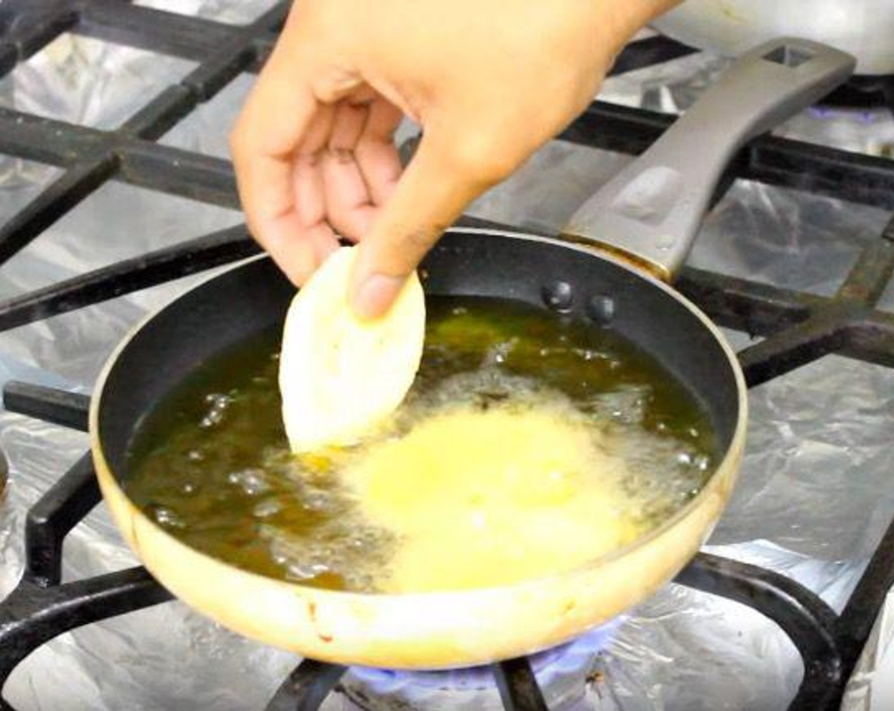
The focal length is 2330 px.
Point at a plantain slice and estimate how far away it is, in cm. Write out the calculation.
Pixel: (345, 360)
Edges: (311, 451), (356, 251)
Size in pixels = √((356 − 311)² + (451 − 251)²) = 205 px
Physical size ≈ 6.9 cm
Depth = focal length × physical size ÷ size in pixels = 2330 × 6.9 ÷ 205 = 78.4 cm
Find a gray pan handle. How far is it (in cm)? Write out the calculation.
Pixel: (705, 153)
Edges: (602, 247), (825, 46)
Size in pixels = √((825 − 602)² + (247 − 46)²) = 300 px
Physical size ≈ 11.6 cm
Depth = focal length × physical size ÷ size in pixels = 2330 × 11.6 ÷ 300 = 90.1 cm
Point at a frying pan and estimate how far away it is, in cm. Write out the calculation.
Pixel: (487, 270)
Edges: (192, 603), (852, 66)
Size in pixels = √((852 − 192)² + (603 − 66)²) = 851 px
Physical size ≈ 30.1 cm
Depth = focal length × physical size ÷ size in pixels = 2330 × 30.1 ÷ 851 = 82.4 cm
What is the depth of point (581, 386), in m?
0.82
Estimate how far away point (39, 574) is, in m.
0.78
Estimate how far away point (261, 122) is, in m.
0.81
